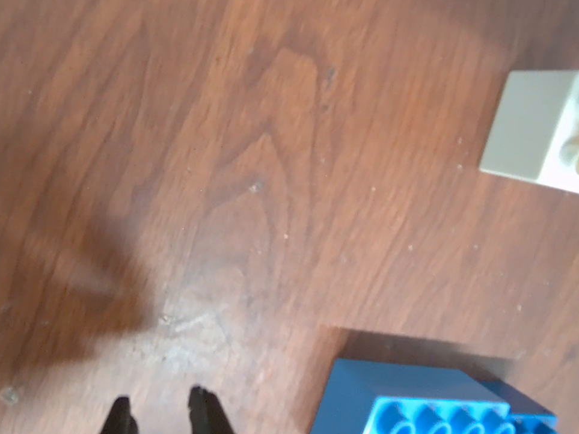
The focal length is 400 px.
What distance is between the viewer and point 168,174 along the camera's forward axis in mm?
97

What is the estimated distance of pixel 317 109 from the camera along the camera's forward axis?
11.6 centimetres

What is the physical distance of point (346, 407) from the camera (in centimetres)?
14.4

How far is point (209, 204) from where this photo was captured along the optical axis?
0.11 metres

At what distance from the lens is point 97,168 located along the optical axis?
8.7 centimetres

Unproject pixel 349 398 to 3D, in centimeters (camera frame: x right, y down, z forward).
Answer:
(1.6, 5.2, 14.3)

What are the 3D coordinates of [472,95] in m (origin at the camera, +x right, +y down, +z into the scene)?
(0.055, -0.037, 0.147)

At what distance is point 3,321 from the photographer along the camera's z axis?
0.09 meters

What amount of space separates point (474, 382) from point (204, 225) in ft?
0.40

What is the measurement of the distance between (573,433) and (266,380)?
0.611 ft

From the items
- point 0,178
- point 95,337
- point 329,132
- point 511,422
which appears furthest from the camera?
point 511,422

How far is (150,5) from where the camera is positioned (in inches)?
3.25

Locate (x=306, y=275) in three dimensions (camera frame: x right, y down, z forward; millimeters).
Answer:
(3, 16, 132)

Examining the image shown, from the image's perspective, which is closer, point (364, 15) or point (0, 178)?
point (0, 178)

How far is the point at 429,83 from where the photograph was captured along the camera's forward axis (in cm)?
13.5

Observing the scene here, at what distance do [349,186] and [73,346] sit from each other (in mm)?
89

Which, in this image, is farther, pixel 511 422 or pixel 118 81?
pixel 511 422

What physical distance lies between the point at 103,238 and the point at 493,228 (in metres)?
0.14

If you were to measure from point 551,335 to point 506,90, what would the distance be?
0.363 feet

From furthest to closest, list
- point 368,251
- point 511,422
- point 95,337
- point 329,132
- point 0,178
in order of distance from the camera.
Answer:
point 511,422 > point 368,251 > point 329,132 > point 95,337 > point 0,178

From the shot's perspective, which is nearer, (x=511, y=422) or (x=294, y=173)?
(x=294, y=173)

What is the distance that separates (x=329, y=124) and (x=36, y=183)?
8.0cm

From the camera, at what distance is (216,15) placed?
0.302ft
